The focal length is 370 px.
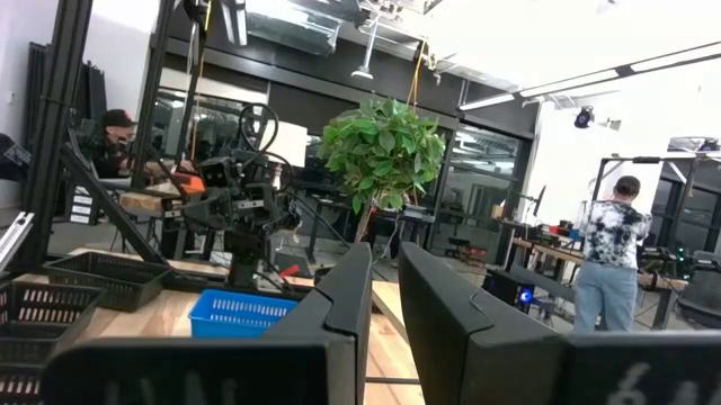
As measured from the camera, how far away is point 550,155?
3780 mm

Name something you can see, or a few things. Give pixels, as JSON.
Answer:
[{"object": "patterned shirt", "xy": [614, 234]}]

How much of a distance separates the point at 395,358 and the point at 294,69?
136.97 inches

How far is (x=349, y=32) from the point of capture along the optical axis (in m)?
3.650

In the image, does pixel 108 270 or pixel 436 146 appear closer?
pixel 436 146

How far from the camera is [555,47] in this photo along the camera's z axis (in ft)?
10.285

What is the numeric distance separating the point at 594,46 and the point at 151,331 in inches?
141.92

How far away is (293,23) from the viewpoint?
315.2cm

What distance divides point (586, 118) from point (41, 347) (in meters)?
4.269

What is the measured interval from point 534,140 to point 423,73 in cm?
145.1

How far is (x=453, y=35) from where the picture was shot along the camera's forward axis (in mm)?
3357

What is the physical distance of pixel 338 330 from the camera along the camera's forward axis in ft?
0.199

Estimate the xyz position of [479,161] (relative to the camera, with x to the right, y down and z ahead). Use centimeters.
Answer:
(134.3, -45.0, 408.8)

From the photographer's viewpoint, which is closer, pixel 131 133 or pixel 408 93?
pixel 131 133

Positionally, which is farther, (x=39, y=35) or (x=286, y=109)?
(x=286, y=109)

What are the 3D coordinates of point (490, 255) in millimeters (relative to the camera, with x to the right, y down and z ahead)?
(1488, 605, 4140)

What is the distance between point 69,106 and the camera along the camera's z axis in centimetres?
57.0

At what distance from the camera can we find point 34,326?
0.473 meters
